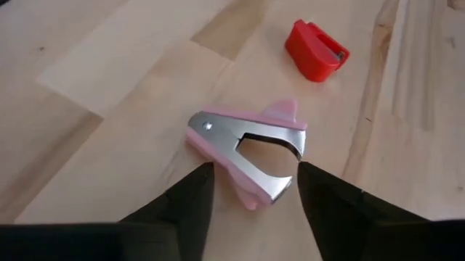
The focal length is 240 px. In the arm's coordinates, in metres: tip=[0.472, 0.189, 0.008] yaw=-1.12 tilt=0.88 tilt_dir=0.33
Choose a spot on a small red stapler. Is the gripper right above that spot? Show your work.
Small red stapler: at (316, 43)
Spot straight below the gripper: (260, 170)
Offset right in the image ≈ 0.035 m
Offset up in the image ≈ 0.077 m
Image right, in the arm's axes = (cos(yaw), sin(yaw)) = (cos(-1.12), sin(-1.12)) = (0.436, -0.900)
Image up, in the arm's axes = (-sin(yaw), cos(yaw)) = (0.900, 0.436)
Move = offset right × image right + offset up × image up = 0.035 × (0.436, -0.900) + 0.077 × (0.900, 0.436) = (0.085, 0.002) m
Goal = tip + move = (0.472, 0.189) + (0.085, 0.002) = (0.557, 0.191) m
Distance to move = √(0.085² + 0.002²) = 0.085 m
Lined up (within 0.02 m)? 0.085 ≥ 0.02, so no
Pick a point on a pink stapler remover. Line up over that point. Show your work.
Pink stapler remover: at (224, 133)
Spot straight below the gripper: (260, 170)
Offset right in the image ≈ -0.018 m
Offset up in the image ≈ 0.015 m
Image right, in the arm's axes = (cos(yaw), sin(yaw)) = (cos(-1.12), sin(-1.12)) = (0.436, -0.900)
Image up, in the arm's axes = (-sin(yaw), cos(yaw)) = (0.900, 0.436)
Move = offset right × image right + offset up × image up = -0.018 × (0.436, -0.900) + 0.015 × (0.900, 0.436) = (0.006, 0.023) m
Goal = tip + move = (0.472, 0.189) + (0.006, 0.023) = (0.478, 0.212) m
Distance to move = √(0.006² + 0.023²) = 0.024 m
Lined up already (within 0.02 m)? 0.024 ≥ 0.02, so no
